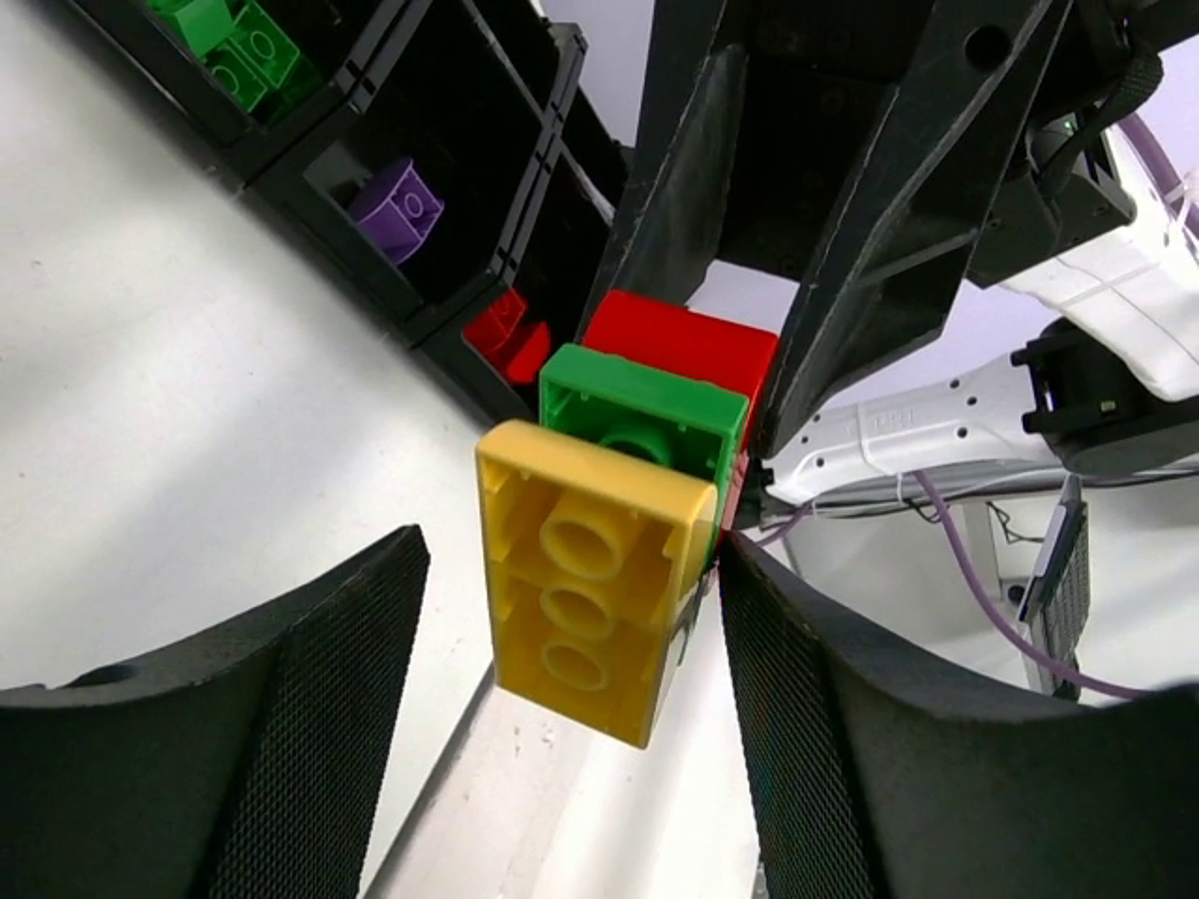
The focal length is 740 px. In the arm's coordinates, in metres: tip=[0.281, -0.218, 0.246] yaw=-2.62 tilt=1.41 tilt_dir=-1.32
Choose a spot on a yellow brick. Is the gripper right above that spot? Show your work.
Yellow brick: at (591, 581)
Spot straight below the gripper: (36, 621)
Offset right in the image ≈ -0.020 m, ignoring height (the point only appears right of the landing spot because of the viewpoint)
Offset up in the image ≈ -0.014 m, ignoring height (the point only appears above the landing spot because of the viewpoint)
Image right, in the arm's axes = (cos(yaw), sin(yaw)) = (cos(-2.62), sin(-2.62)) = (-0.867, -0.498)
Image up, in the arm's axes = (-sin(yaw), cos(yaw)) = (0.498, -0.867)
Move = offset right · image right + offset up · image up = -0.020 · (-0.867, -0.498) + (-0.014) · (0.498, -0.867) = (0.010, 0.022) m
New position = tip + move = (0.281, -0.218) + (0.010, 0.022) = (0.291, -0.196) m
Distance to move = √(0.010² + 0.022²) = 0.024 m
Lined up (within 0.02 m)? 0.024 ≥ 0.02, so no
